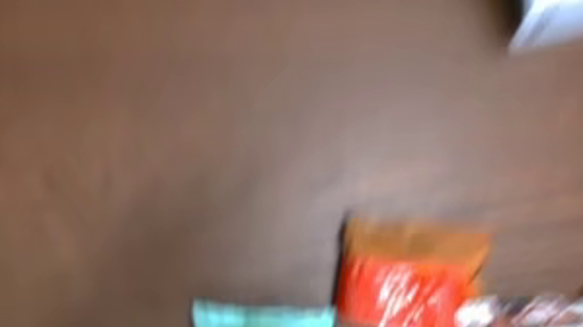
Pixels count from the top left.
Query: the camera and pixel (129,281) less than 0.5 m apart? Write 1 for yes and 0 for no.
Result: 1
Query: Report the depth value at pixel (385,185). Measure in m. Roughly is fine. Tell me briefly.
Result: About 0.42 m from the camera.
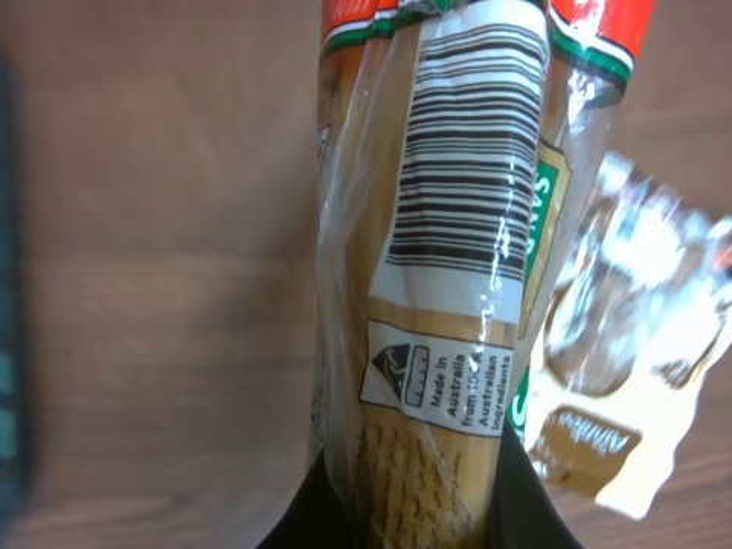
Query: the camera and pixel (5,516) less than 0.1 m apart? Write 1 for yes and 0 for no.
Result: 0
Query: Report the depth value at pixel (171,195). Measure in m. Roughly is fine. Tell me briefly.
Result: About 0.36 m from the camera.
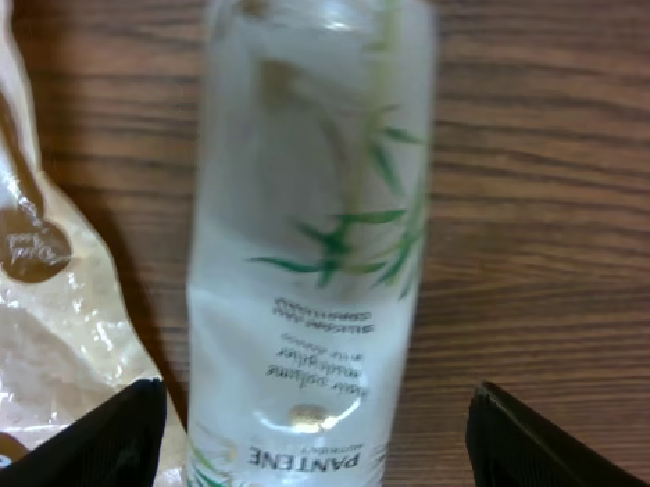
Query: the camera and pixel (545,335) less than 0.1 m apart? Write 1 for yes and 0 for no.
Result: 0
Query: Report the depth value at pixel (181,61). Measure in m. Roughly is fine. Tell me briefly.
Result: About 0.13 m from the camera.
